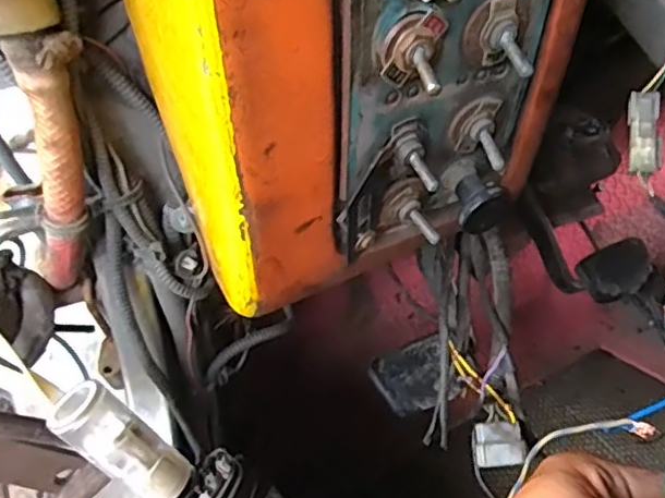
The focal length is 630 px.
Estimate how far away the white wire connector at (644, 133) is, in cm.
27.3
